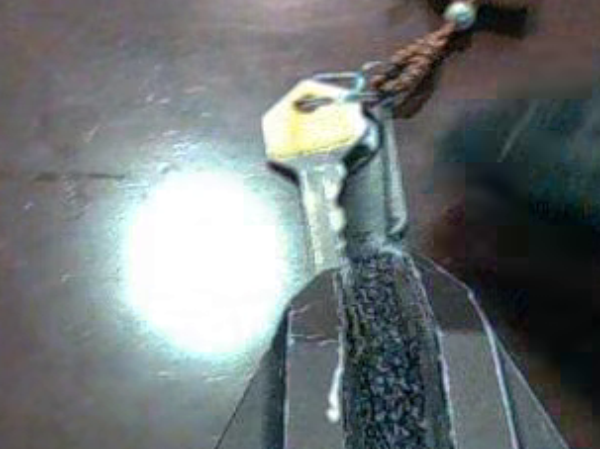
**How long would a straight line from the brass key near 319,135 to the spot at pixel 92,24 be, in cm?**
6.5 cm

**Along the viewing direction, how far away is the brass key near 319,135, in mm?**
174 mm

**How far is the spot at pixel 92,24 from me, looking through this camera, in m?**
0.193 m

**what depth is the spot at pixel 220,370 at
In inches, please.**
5.9 in

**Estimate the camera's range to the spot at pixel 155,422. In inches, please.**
5.7 in

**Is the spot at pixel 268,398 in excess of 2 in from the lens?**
Yes

